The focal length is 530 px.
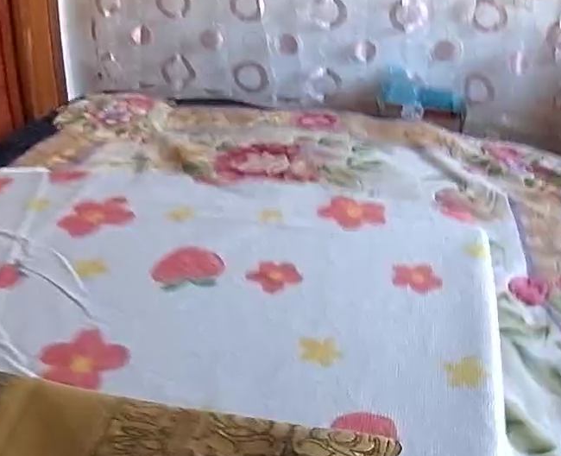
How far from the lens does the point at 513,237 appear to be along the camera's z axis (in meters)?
0.945

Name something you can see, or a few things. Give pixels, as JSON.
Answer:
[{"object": "bed", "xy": [219, 306]}]

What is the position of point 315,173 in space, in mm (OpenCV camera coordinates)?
(73, -119, 1147)

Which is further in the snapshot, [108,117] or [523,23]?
[523,23]

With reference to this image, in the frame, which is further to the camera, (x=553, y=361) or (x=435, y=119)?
(x=435, y=119)

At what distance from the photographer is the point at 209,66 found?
7.367 ft

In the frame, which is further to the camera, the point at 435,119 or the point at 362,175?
the point at 435,119

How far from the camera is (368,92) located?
2.132 metres

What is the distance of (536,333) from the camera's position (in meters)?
0.685

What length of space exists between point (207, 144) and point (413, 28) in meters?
1.132

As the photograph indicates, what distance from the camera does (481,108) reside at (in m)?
1.999

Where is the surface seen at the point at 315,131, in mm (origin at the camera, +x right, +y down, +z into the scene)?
(88, -253, 1383)

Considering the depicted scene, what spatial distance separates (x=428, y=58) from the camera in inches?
78.91

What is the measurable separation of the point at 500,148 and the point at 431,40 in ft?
2.657

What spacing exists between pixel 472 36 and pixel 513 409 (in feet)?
5.686

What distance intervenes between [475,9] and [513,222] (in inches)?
48.89

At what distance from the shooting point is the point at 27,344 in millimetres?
277

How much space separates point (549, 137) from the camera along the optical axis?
195.3 cm
